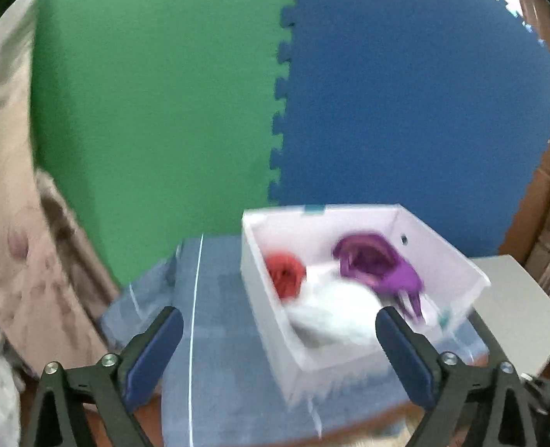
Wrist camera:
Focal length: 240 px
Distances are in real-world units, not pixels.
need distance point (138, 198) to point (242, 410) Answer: 48.5 cm
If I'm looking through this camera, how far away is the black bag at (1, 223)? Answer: I can't see the black bag here.
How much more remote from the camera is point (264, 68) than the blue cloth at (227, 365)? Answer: 14.4 cm
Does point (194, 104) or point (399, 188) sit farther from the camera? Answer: Point (399, 188)
